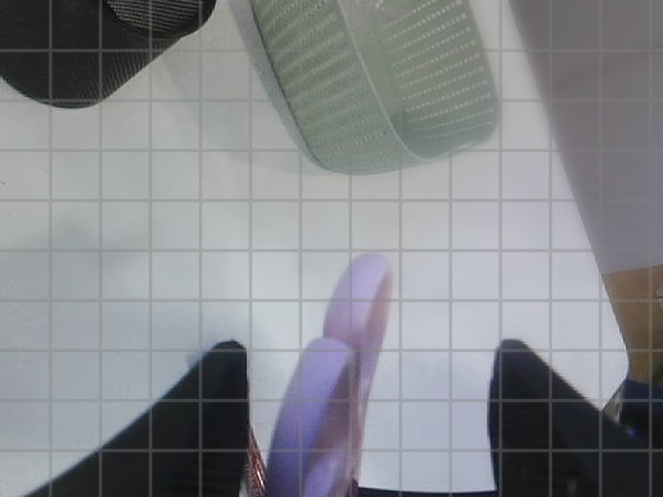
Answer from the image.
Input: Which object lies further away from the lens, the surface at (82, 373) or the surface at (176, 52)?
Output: surface at (176, 52)
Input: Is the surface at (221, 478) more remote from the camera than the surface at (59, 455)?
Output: Nope.
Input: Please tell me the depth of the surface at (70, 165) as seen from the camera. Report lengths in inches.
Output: 14.0
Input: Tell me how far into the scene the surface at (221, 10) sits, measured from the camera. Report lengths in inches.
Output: 17.5
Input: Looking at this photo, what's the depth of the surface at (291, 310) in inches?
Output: 17.2
